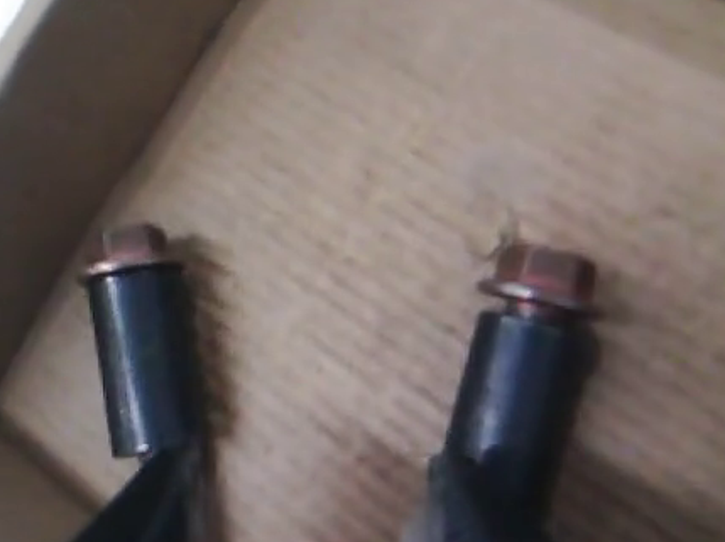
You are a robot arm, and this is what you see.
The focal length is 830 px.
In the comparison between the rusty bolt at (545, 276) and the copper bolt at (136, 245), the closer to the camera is the rusty bolt.
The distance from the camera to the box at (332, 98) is 16.5 centimetres.
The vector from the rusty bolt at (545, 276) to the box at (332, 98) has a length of 5.7 centimetres.
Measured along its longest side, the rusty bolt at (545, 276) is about 1.6 centimetres.
